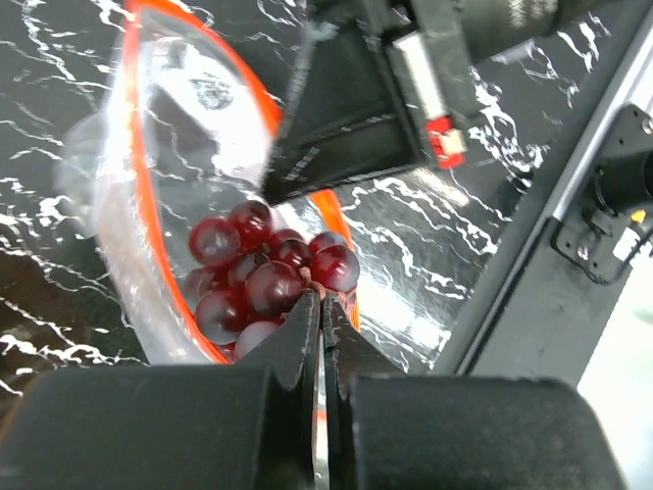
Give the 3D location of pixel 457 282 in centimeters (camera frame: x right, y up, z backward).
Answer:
(13.6, -3.5, -41.6)

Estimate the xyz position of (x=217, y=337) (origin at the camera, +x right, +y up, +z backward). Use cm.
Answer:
(-4.2, -3.4, -15.2)

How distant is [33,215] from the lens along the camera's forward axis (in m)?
0.345

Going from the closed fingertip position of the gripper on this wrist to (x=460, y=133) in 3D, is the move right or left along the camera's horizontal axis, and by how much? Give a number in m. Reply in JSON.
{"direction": "right", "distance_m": 0.048}

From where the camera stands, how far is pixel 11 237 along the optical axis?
341 mm

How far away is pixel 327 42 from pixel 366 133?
3.8 centimetres

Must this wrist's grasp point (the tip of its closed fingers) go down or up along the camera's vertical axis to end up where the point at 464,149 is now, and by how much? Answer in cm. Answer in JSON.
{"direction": "up", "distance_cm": 5.5}

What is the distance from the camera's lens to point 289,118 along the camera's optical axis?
0.166 metres

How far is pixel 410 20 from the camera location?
0.130m

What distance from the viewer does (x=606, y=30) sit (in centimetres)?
46.5

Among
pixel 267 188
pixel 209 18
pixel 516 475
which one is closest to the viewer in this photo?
pixel 516 475

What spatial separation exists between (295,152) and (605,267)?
42.2 cm

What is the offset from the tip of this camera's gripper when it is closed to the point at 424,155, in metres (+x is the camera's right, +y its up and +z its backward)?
(0.039, 0.055, -0.005)

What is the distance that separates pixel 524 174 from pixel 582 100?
0.392ft

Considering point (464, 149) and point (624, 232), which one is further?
point (624, 232)

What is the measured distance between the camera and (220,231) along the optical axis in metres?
0.169

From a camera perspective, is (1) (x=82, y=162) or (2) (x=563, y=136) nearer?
(1) (x=82, y=162)

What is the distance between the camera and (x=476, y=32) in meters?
0.128

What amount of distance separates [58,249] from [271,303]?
30.0 centimetres

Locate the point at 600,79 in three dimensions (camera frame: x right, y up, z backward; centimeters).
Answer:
(32.0, 19.9, -46.2)

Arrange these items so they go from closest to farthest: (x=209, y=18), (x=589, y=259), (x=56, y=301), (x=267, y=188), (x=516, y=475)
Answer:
1. (x=516, y=475)
2. (x=267, y=188)
3. (x=56, y=301)
4. (x=209, y=18)
5. (x=589, y=259)

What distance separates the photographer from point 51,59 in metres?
0.353

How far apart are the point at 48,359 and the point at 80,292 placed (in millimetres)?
63

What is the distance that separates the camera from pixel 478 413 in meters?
0.033

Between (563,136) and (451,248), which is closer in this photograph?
(451,248)

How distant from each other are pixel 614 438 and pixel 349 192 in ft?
1.338

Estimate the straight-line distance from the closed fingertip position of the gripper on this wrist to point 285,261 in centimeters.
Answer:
2.6
